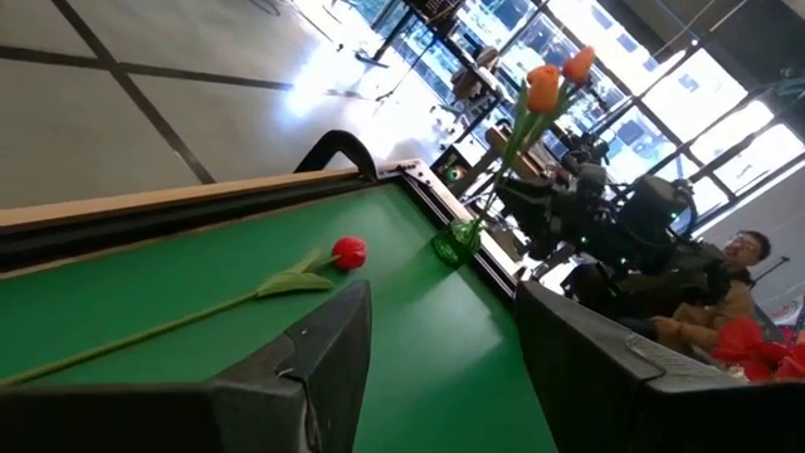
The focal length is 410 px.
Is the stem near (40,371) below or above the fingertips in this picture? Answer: below
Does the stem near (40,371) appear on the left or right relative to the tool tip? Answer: left
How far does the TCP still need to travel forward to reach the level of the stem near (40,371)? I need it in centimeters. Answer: 8.1cm
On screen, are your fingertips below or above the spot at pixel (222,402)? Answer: above
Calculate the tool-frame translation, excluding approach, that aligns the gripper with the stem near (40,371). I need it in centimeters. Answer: left by 20.8cm, down by 9.0cm
